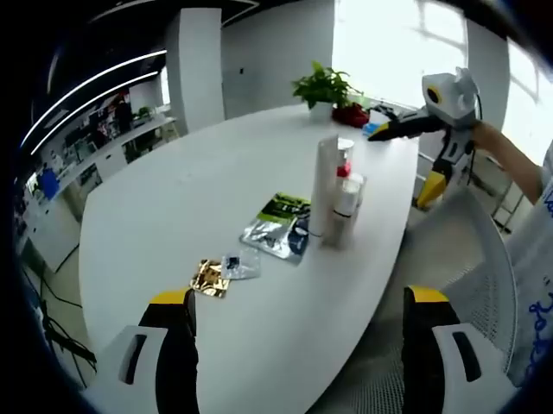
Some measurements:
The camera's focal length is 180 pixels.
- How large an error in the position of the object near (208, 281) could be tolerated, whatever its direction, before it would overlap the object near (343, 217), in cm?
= 17
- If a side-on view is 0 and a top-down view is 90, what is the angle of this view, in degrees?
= 40
